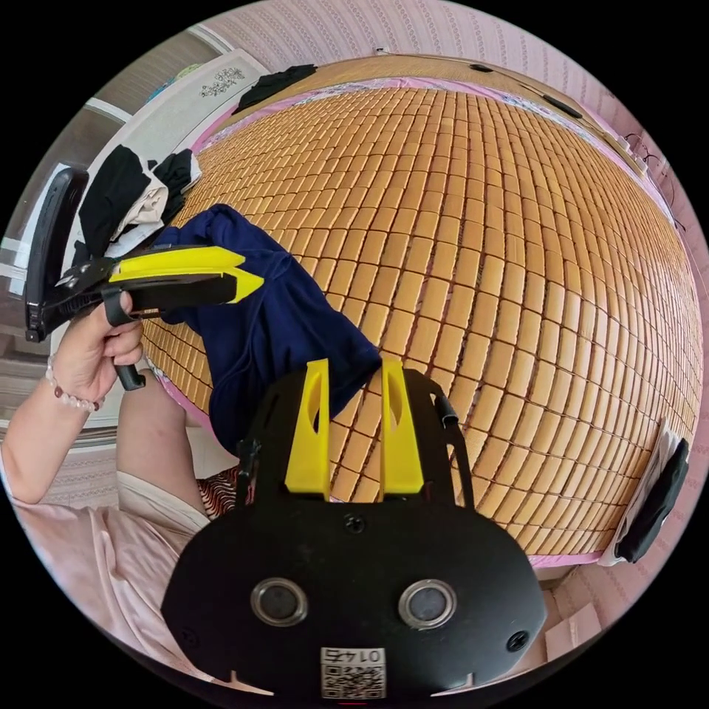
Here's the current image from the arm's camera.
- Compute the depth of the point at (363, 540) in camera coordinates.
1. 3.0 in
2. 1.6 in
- 2
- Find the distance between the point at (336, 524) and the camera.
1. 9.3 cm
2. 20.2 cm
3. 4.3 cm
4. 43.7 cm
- 3
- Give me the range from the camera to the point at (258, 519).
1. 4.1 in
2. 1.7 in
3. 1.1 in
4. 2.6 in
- 2
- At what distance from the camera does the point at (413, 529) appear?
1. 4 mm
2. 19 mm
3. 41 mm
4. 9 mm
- 3
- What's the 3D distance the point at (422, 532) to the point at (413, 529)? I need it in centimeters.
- 0.3 cm
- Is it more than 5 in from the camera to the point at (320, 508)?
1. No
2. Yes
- 1
